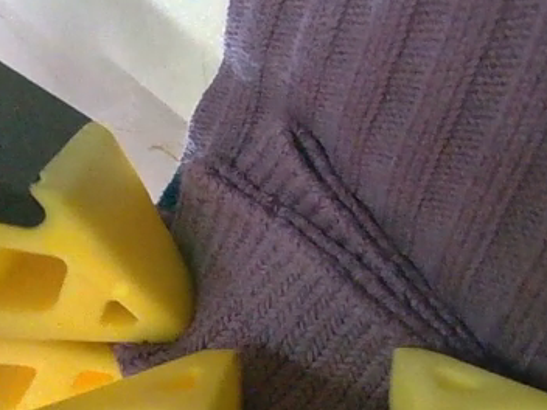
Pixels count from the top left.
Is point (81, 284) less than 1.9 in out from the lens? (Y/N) N
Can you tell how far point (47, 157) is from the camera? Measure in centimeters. 9.4
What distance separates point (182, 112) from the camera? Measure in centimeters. 15.0
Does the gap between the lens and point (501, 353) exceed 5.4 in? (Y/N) N
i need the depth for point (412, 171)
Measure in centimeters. 9.3
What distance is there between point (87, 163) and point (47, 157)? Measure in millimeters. 6
